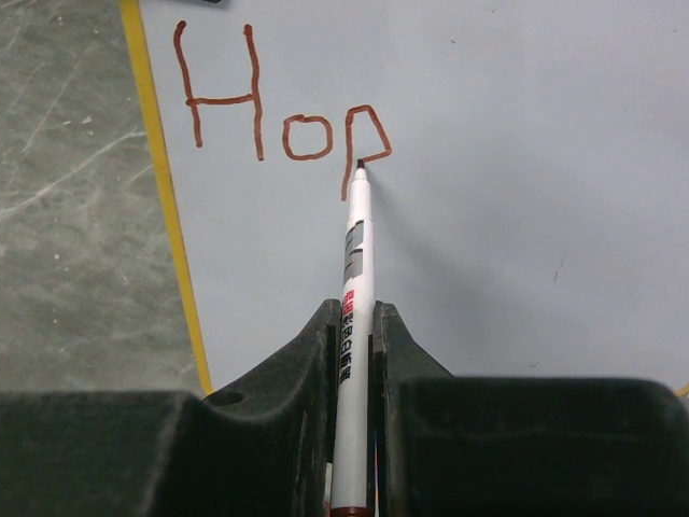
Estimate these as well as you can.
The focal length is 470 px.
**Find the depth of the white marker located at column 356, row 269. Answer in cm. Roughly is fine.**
roughly 15 centimeters

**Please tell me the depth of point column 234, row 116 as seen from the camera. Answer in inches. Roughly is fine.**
roughly 7 inches

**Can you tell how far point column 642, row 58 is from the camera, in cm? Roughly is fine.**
roughly 17 centimeters

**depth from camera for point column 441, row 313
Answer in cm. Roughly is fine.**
roughly 26 centimeters

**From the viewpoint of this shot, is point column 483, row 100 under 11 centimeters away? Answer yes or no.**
no

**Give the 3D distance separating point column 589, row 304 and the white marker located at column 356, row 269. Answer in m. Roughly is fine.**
roughly 0.18 meters

